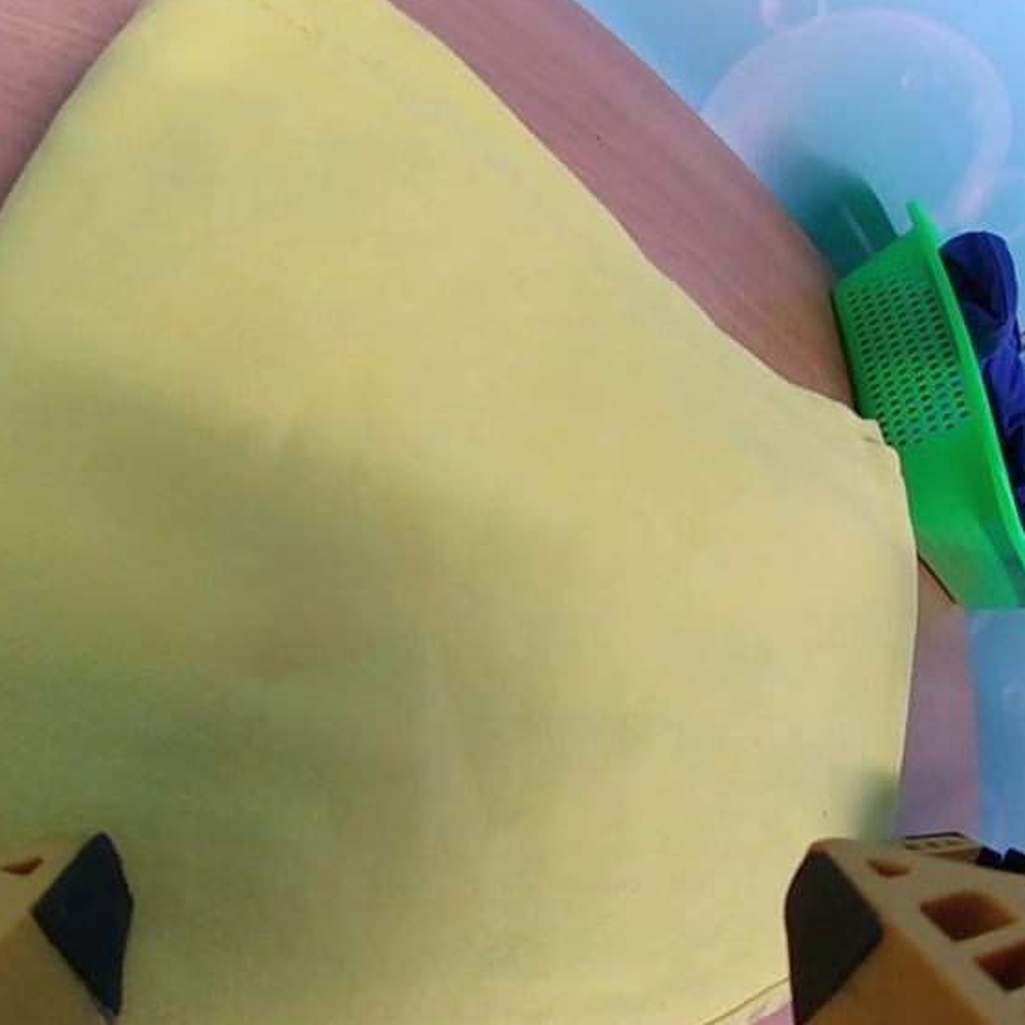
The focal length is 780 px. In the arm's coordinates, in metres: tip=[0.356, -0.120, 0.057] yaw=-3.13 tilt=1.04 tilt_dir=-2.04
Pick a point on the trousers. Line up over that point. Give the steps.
Trousers: at (381, 509)
Where the gripper would land: (327, 878)
Error right in the picture ≈ 0.007 m
Error up in the picture ≈ 0.069 m
Picture right, in the arm's axes = (cos(yaw), sin(yaw)) = (cos(-3.13), sin(-3.13)) = (-1.000, -0.012)
Picture up, in the arm's axes = (-sin(yaw), cos(yaw)) = (0.012, -1.000)
Move = error right × picture right + error up × picture up = 0.007 × (-1.000, -0.012) + 0.069 × (0.012, -1.000) = (-0.006, -0.069) m
Goal = tip + move = (0.356, -0.120) + (-0.006, -0.069) = (0.350, -0.189) m
Distance to move = √((-0.006)² + (-0.069)²) = 0.069 m
Lined up to begin with (within 0.02 m)? 0.069 ≥ 0.02, so no
